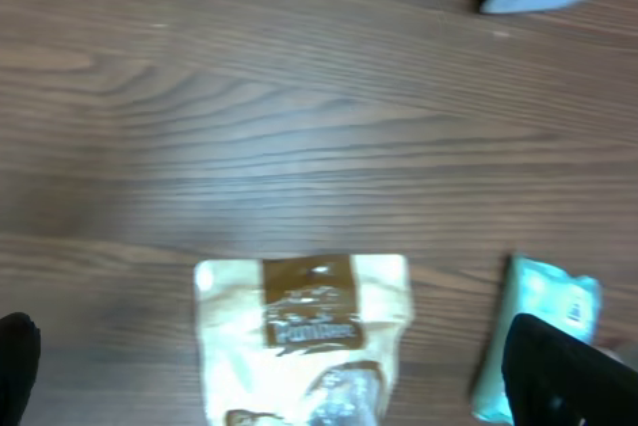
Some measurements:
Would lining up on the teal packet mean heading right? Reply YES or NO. YES
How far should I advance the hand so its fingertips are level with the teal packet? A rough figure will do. 20 cm along the approach axis.
